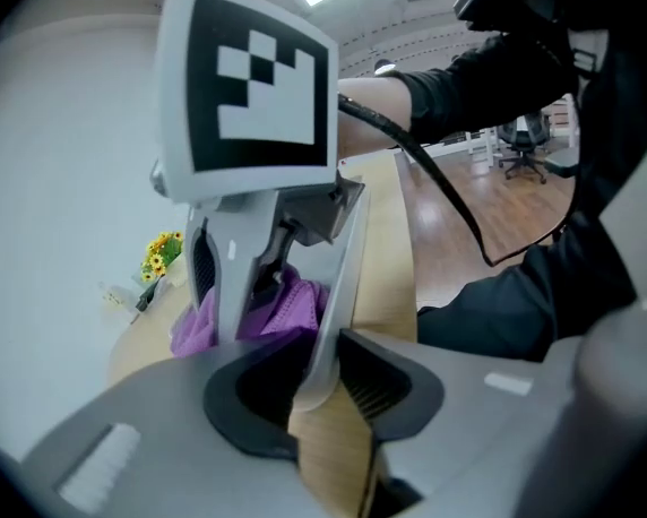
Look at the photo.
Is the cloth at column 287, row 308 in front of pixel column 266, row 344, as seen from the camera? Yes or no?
no
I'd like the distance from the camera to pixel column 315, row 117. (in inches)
approximately 2.4in
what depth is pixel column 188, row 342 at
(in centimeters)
approximately 11.1cm
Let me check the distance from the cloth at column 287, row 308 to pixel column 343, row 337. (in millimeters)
approximately 50mm
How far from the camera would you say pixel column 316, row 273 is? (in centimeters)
approximately 18.5cm
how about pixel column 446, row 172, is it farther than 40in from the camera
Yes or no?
yes
